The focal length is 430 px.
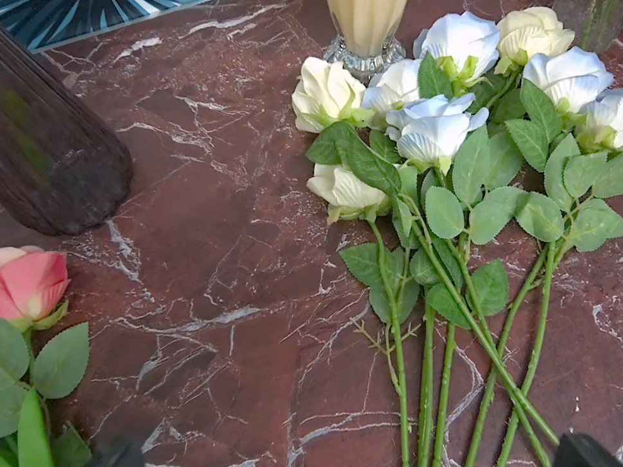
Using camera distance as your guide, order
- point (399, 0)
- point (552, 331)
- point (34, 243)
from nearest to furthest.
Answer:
1. point (552, 331)
2. point (399, 0)
3. point (34, 243)

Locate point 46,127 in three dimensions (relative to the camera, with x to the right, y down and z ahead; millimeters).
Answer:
(-187, -72, 322)

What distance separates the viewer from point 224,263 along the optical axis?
0.382m

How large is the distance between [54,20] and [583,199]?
0.599 metres

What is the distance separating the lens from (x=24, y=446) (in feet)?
1.007

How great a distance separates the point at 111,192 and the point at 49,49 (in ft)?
0.793

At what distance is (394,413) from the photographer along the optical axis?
32.1 centimetres

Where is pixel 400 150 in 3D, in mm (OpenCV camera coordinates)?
(78, -67, 361)

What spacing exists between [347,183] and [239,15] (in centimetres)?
29.0

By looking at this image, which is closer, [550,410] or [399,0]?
[550,410]

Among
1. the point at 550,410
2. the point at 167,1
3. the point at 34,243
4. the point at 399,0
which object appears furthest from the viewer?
the point at 167,1

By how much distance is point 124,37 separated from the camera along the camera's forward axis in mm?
511

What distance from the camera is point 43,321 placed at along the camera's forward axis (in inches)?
13.89

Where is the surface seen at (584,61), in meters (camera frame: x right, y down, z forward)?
(0.250, -0.148, 0.366)

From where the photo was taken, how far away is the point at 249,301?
36.6 centimetres

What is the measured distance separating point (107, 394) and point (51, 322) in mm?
69

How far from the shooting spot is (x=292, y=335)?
352 millimetres

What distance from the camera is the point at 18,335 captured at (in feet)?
1.097

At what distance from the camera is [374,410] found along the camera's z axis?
32.3 centimetres

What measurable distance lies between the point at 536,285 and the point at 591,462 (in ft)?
0.985

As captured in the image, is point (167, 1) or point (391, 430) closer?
point (391, 430)

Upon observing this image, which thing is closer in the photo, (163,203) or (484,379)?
(484,379)

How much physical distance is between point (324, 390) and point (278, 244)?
122mm
